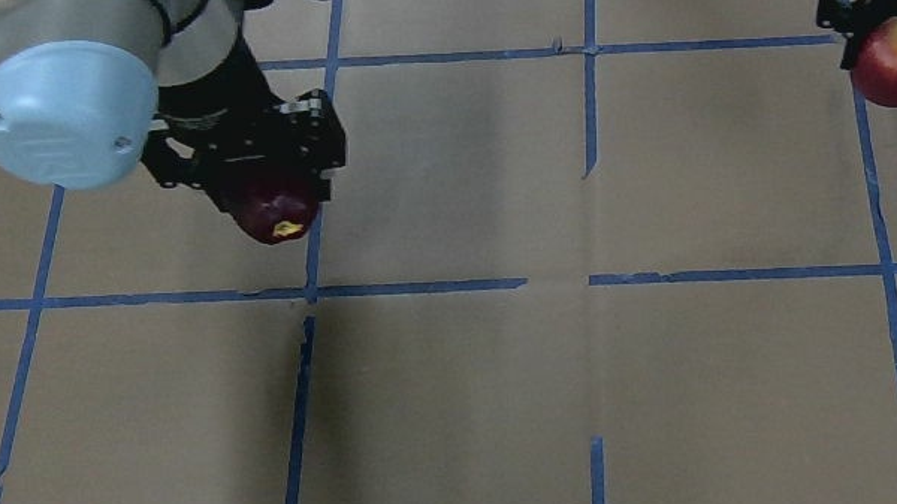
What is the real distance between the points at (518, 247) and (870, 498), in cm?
35.4
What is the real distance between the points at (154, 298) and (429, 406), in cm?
26.7
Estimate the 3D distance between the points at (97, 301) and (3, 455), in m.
0.146
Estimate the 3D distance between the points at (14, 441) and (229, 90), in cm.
39.2
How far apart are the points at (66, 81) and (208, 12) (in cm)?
15.4
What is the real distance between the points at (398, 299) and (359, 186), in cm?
12.1
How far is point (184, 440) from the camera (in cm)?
84.2
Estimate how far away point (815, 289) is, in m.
0.868
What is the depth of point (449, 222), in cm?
91.5
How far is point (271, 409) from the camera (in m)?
0.852
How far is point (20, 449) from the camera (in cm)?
85.2
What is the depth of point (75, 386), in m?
0.869
